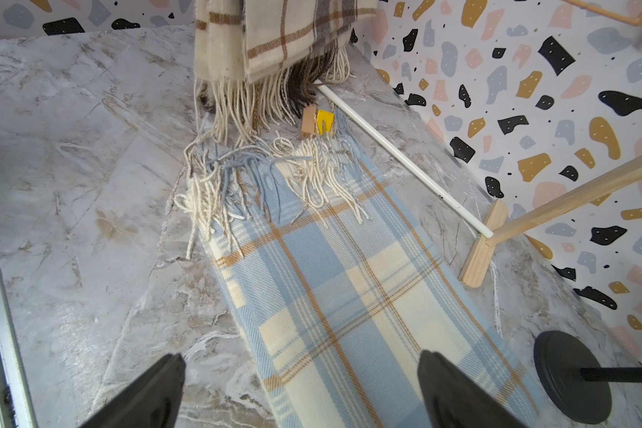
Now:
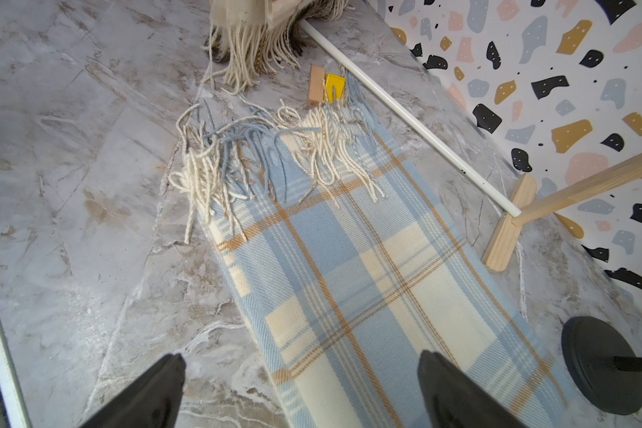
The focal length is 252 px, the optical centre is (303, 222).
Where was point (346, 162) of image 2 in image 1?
[334, 187]
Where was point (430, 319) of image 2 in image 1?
[410, 331]
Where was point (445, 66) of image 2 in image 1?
[424, 103]
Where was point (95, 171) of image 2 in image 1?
[107, 192]
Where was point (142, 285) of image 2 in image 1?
[145, 296]
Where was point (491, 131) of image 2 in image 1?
[466, 161]
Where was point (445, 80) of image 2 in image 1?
[425, 116]
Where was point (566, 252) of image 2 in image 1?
[536, 271]
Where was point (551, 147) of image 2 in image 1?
[519, 176]
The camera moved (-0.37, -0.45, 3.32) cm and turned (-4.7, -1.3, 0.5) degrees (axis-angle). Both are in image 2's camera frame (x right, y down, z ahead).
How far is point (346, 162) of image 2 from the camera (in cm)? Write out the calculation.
Same point in image 1: (334, 187)
Lens distortion: small
Corrected for the turn = (334, 187) rotated by (4.7, 1.3, -0.5) degrees = (340, 165)
Parallax in x = 340 − 346 = -6 px, too small to triangulate
Estimated depth ≈ 35.7 cm
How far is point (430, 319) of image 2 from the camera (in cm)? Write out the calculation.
Same point in image 1: (410, 331)
Lens distortion: small, but non-square pixels can throw off triangulation
Estimated depth ≈ 30.4 cm
